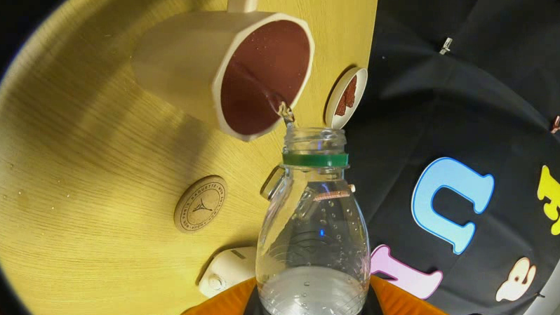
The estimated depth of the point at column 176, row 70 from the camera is nine centimetres.
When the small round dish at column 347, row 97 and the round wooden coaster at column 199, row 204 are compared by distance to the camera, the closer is the round wooden coaster.
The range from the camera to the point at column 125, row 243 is eighteen centimetres.
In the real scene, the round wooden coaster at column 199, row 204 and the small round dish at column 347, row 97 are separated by forty-eight centimetres, point to point.
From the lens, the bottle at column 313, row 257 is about nine centimetres away.
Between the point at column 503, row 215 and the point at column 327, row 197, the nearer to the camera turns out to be the point at column 327, row 197.
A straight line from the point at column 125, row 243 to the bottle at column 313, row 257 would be twenty centimetres long.
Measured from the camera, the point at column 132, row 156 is seventeen centimetres away.
